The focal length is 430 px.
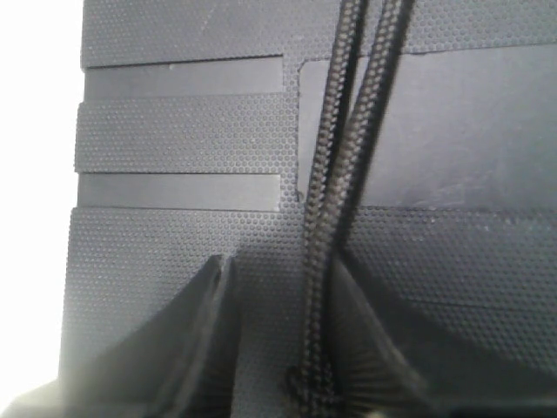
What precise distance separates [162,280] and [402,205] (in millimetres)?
74

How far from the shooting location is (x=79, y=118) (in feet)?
0.472

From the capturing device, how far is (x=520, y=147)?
10.7 centimetres

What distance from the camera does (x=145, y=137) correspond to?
0.135 meters

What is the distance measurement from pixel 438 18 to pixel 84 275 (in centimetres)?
12.9

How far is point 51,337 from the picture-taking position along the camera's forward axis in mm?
144

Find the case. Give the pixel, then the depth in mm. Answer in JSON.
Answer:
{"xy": [173, 140], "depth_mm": 132}

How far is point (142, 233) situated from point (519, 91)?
112 millimetres

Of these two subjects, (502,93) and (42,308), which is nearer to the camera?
(502,93)

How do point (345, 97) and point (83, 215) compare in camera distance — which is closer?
point (345, 97)

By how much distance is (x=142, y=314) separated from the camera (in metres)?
0.132

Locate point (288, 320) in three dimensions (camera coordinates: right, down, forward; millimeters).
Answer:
(3, 37, 121)

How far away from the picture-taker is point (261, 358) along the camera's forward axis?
12.2cm

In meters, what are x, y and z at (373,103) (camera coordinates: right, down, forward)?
(0.026, -0.023, 0.116)

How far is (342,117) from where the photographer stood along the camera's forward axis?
0.118m

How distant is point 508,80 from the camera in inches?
4.28
